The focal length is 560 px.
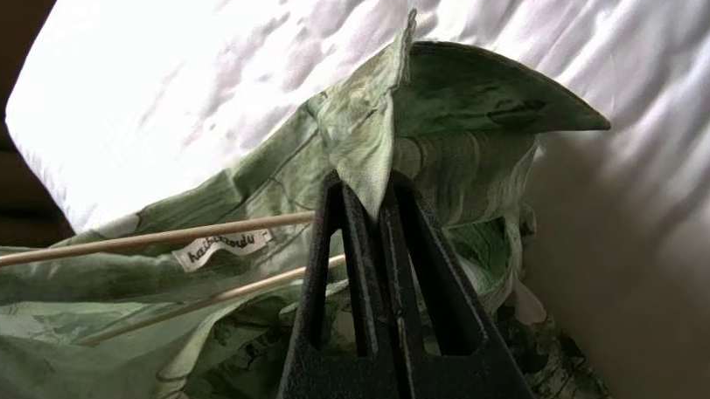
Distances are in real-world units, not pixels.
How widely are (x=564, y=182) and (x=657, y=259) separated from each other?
79 millimetres

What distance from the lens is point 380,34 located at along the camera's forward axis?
19.59 inches

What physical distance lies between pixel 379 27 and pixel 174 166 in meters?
0.25

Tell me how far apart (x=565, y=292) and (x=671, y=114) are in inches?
5.45

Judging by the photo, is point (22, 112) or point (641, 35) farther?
point (22, 112)

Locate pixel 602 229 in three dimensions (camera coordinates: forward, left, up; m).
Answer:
(0.406, -0.172, -0.021)

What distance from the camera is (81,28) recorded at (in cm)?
67.2

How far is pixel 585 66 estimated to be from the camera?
1.342 ft

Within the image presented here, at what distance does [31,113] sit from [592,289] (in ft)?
2.20

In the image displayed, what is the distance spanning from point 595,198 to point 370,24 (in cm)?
23.7

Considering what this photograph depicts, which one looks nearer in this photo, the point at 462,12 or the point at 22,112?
the point at 462,12

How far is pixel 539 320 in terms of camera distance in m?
0.39

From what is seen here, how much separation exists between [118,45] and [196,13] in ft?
0.38

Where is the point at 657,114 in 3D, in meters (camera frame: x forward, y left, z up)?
(0.388, -0.200, 0.056)

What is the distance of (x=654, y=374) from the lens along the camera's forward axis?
0.39 m

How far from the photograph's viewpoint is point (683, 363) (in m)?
0.38

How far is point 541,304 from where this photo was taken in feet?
1.39

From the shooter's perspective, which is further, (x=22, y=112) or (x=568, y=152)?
(x=22, y=112)

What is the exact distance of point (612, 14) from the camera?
0.41 meters

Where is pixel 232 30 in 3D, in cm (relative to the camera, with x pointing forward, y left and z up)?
(57.0, 12.4, 17.1)

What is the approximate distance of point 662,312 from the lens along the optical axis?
15.27 inches
